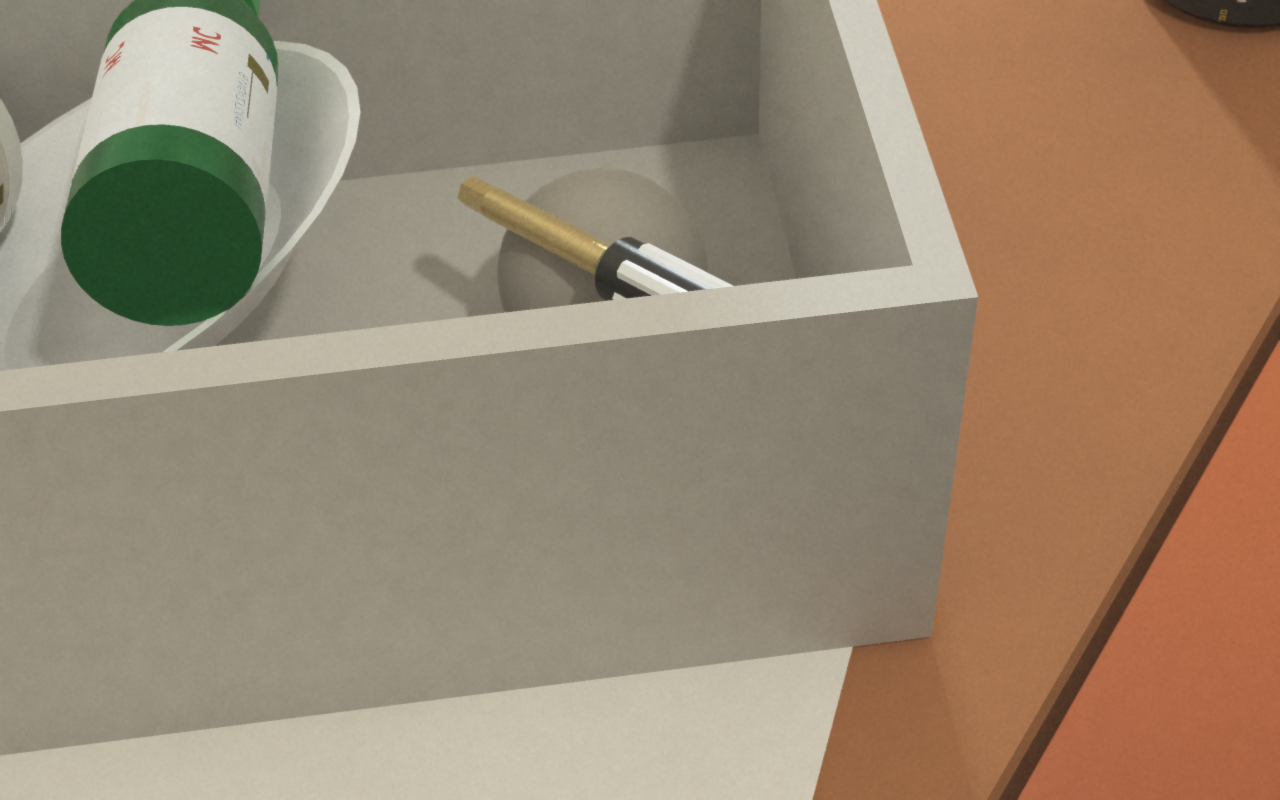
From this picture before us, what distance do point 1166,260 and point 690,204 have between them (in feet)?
0.460

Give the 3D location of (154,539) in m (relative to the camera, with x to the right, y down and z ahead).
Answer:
(-0.104, 0.030, 0.426)

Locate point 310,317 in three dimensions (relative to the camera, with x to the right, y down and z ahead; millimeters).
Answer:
(-94, -24, 568)

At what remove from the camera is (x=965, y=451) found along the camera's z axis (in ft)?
1.751

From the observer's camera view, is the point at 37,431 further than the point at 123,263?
No

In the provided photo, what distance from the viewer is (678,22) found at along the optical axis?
57.8cm

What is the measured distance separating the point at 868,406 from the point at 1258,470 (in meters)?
1.121

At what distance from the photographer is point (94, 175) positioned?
420 mm

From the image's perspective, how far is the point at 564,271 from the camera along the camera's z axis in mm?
510

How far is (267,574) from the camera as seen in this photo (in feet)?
1.443

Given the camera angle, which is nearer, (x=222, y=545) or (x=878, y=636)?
(x=222, y=545)

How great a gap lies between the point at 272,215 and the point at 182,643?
11.3 cm

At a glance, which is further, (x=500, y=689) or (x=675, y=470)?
(x=500, y=689)

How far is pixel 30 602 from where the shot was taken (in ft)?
1.431

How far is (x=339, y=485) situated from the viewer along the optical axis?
42.1 cm

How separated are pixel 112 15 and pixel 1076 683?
316mm

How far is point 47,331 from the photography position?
0.508 m
